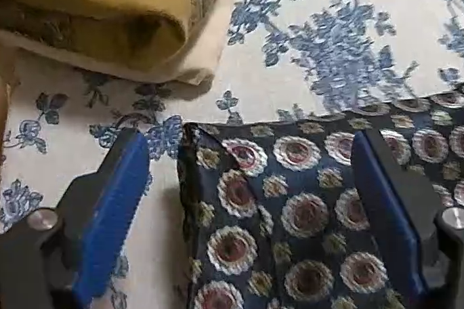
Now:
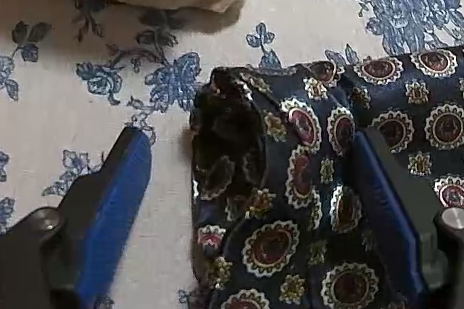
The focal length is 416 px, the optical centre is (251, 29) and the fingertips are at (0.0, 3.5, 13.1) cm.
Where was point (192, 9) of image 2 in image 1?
[174, 82]
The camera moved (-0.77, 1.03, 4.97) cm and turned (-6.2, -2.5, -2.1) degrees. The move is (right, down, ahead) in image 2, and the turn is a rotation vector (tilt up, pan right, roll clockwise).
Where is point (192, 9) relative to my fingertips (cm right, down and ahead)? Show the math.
In image 1: (174, 82)
Lens distortion: small
Corrected for the turn = (174, 82) rotated by (6.2, 2.5, 2.1) degrees = (192, 34)
Shift in y = 34 − 9 = 25 px
Pixels from centre = 34 − 29 = 5 px
Depth = (focal length × move down − pixels from centre × move ahead) / shift = (416 × 1.03 − 5 × 4.97) / 25 = (428.48 − 24.85) / 25 = 403.63 / 25 = 16.1 cm
Right of the camera = (x − centre x) × depth / focal length = (192 − 251) × 16.1 / 416 = -2.3 cm
Down from the camera = (y − centre y) × depth / focal length = (9 − 29) × 16.1 / 416 = -0.8 cm
From the fingertips = (right, down, depth) − fingertips = (-2.3, -0.8, 16.1) − (0.0, 3.5, 13.1) = (-2.3, -4.3, 3.0) cm
If I closed now, would that point be between the fingertips? no
